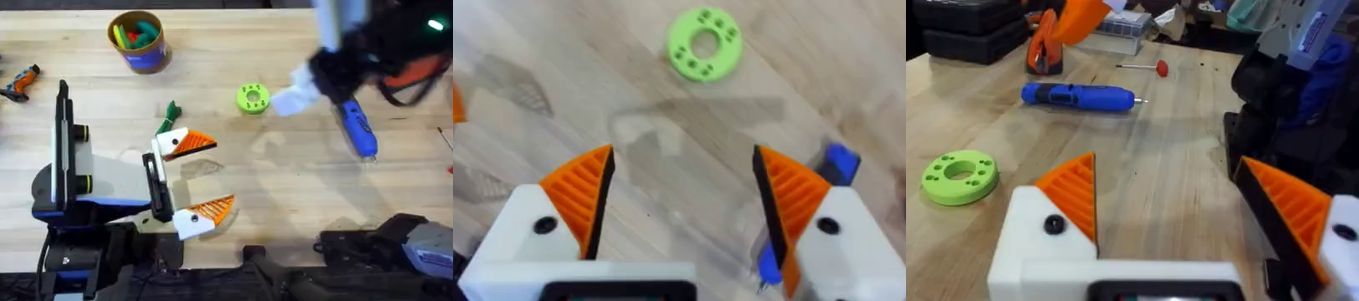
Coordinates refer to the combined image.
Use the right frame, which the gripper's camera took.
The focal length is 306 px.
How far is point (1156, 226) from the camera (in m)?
0.359
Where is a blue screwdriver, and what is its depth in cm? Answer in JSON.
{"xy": [1078, 96], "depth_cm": 54.0}
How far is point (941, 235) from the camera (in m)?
0.331
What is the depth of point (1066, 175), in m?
0.167
